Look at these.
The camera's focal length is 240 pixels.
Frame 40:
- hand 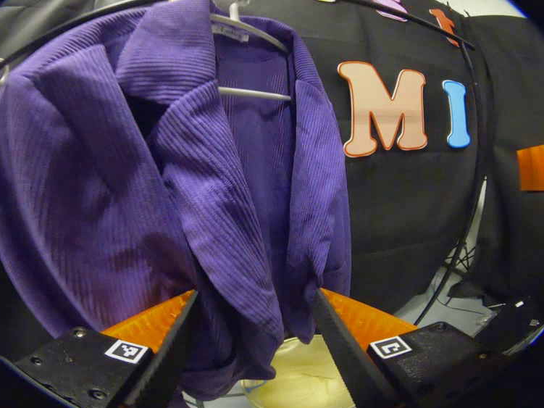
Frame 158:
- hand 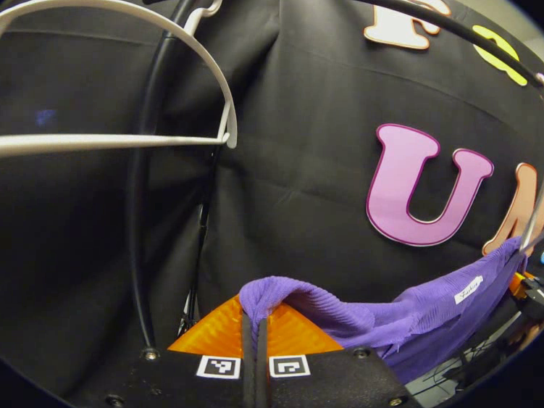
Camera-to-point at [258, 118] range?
48.4 centimetres
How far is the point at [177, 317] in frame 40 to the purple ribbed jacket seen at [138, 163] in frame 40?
9.3 centimetres
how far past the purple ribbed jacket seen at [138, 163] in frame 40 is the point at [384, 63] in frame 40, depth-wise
37.1 centimetres
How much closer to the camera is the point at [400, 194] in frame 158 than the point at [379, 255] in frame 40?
19.9 centimetres
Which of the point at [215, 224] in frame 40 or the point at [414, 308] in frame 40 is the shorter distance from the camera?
The point at [215, 224] in frame 40
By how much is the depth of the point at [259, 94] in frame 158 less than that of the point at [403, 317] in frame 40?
49.7 centimetres
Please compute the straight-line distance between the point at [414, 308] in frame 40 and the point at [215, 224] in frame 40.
136.3 centimetres
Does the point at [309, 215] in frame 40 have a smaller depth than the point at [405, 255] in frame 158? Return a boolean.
True
